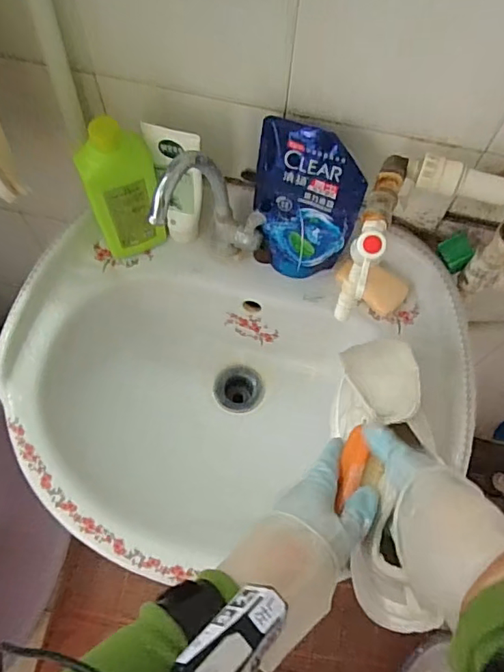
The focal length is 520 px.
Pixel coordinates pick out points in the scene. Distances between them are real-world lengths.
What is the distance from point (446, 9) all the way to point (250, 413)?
49.0cm

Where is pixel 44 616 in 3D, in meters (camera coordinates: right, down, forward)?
(-0.428, 0.579, 1.081)

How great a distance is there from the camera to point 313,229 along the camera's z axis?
1.878 feet

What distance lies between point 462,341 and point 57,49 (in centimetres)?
50.2

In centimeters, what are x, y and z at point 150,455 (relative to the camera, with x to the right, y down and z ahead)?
(-12.7, 15.1, 65.8)

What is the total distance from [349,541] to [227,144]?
420mm

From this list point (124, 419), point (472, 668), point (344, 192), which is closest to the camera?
point (472, 668)

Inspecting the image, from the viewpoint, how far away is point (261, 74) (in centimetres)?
49.3

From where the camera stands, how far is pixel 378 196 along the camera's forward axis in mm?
482

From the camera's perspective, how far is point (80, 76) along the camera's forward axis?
1.756 ft

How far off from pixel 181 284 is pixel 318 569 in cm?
39.5

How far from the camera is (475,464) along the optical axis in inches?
48.70

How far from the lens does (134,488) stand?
639mm

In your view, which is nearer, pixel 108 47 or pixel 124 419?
pixel 108 47

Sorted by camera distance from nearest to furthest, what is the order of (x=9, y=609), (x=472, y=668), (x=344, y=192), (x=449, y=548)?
(x=472, y=668) → (x=449, y=548) → (x=344, y=192) → (x=9, y=609)

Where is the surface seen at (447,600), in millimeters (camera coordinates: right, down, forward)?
(127, 171, 339)

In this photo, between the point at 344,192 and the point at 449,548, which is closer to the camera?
the point at 449,548

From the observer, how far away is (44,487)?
522 millimetres

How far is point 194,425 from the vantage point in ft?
2.255

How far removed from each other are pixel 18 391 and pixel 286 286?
33.7cm

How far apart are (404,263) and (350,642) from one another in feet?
2.960

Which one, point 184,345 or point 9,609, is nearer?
point 184,345

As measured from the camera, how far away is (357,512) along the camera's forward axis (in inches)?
16.75
